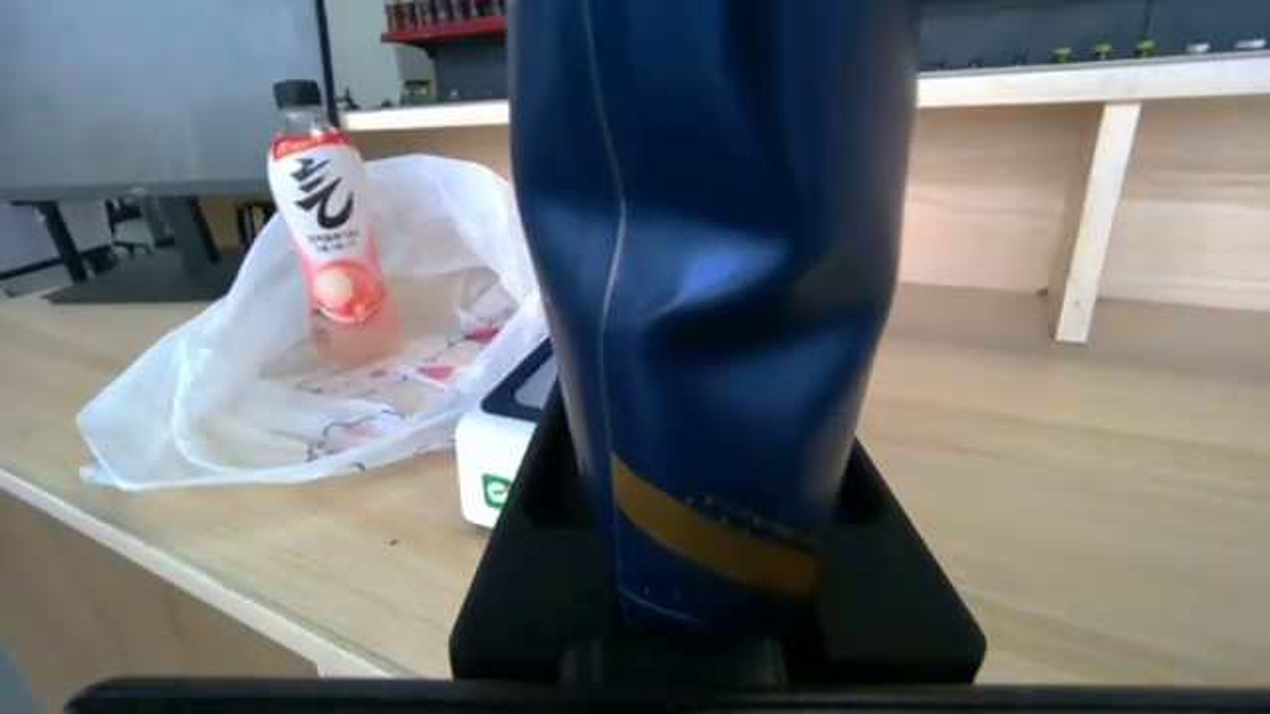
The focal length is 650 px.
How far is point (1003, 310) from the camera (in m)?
0.518
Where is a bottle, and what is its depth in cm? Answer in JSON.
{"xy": [314, 159], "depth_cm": 47.4}
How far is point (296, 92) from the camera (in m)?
0.472
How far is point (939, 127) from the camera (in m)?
0.534
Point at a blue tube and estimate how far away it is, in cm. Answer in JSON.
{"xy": [743, 284], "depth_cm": 5.2}
